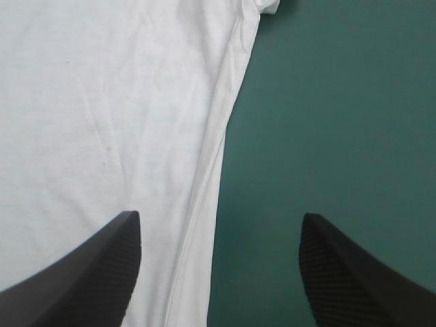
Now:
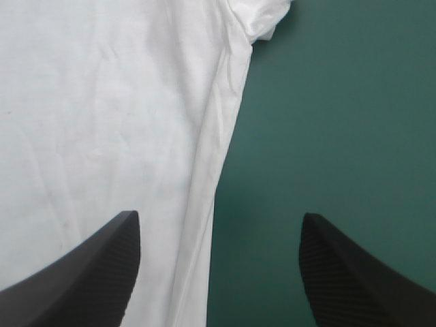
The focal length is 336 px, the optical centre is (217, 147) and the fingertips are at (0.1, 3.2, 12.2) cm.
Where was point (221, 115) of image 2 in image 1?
[233, 67]
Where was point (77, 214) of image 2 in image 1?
[117, 141]
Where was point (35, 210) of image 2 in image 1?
[85, 136]
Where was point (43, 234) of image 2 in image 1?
[91, 154]
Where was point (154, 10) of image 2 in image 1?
out of view
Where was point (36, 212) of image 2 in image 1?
[86, 138]
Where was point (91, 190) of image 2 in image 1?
[129, 123]
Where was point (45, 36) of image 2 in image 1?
[98, 5]
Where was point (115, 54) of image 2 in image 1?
[152, 21]
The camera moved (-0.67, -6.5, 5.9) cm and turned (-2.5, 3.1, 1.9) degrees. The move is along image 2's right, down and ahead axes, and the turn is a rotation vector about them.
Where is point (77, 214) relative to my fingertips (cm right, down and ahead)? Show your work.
In image 1: (117, 141)
Lens distortion: small
Without the rotation = (117, 141) rotated by (2.5, -3.1, -1.9) degrees = (96, 130)
Parallax in y = 130 - 214 = -84 px
Pixels from centre = 130 - 147 = -17 px
Depth = (focal length * move down - pixels from centre * move ahead) / parallax = (336 * (-6.5) - (-17) * 5.9) / (-84) = (-2184 - (-100.3)) / (-84) = -2083.7 / (-84) = 24.8 cm
Right of the camera = (x - centre x) * depth / focal length = (77 - 217) * 24.8 / 336 = -10.3 cm
Down from the camera = (y - centre y) * depth / focal length = (214 - 147) * 24.8 / 336 = 4.9 cm
From the fingertips = (right, down, depth) - fingertips = (-10.3, 4.9, 24.8) - (0.1, 3.2, 12.2) = (-10.4, 1.7, 12.6) cm
Would the fingertips close on that exact spot? no
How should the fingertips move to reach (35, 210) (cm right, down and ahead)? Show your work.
In image 1: (85, 136)
Lens distortion: small
Without the rotation = (85, 136) rotated by (2.5, -3.1, -1.9) degrees = (63, 126)
Parallax in y = 126 - 210 = -84 px
Pixels from centre = 126 - 147 = -21 px
Depth = (focal length * move down - pixels from centre * move ahead) / parallax = (336 * (-6.5) - (-21) * 5.9) / (-84) = (-2184 - (-123.9)) / (-84) = -2060.1 / (-84) = 24.5 cm
Right of the camera ~ -13.1 cm
Down from the camera ~ 4.5 cm
From the fingertips = (right, down, depth) - fingertips = (-13.1, 4.5, 24.5) - (0.1, 3.2, 12.2) = (-13.2, 1.3, 12.3) cm
Would the fingertips close on that exact spot? no
